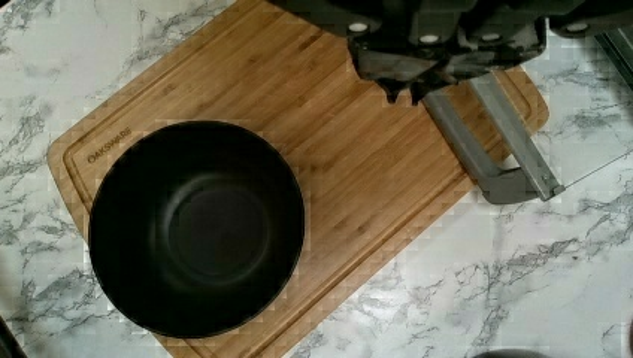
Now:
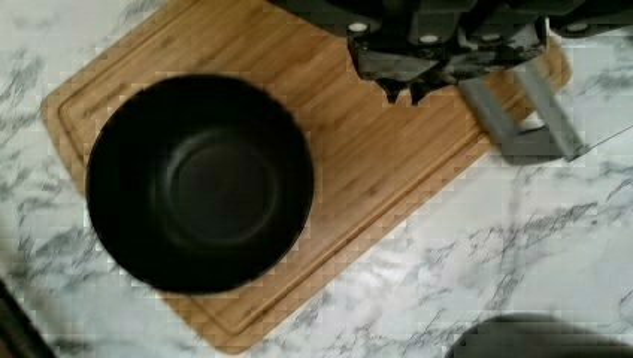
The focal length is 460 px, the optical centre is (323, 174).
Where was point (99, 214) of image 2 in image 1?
[100, 257]
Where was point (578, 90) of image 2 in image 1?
[555, 130]
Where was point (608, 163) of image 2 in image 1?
[586, 199]
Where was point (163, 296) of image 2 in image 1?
[161, 338]
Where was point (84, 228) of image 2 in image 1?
[85, 271]
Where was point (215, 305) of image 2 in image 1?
[214, 344]
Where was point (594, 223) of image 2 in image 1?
[575, 258]
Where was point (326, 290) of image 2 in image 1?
[317, 330]
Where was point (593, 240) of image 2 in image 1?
[575, 275]
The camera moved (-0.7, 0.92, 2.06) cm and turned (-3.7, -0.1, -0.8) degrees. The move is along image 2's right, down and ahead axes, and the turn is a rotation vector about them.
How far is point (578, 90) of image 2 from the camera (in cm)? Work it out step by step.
Match in image 1: (555, 130)
Lens distortion: small
Without the rotation = (555, 130) rotated by (3.7, 0.1, 0.8) degrees = (559, 103)
Shift in x = 559 − 578 = -19 px
Pixels from centre = 559 − 323 = 236 px
Depth = (focal length × move right − pixels from centre × move ahead) ÷ shift = (460 × (-0.7) − 236 × 2.06) ÷ (-19) = (-322 − 486.16) ÷ (-19) = -808.16 ÷ (-19) = 42.5 cm
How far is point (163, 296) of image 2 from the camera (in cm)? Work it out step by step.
Match in image 1: (161, 338)
Lens distortion: small
Without the rotation = (161, 338) rotated by (3.7, 0.1, 0.8) degrees = (163, 303)
Shift in y = 303 − 296 = 7 px, too small to triangulate
Depth by eye ≈ 39.6 cm
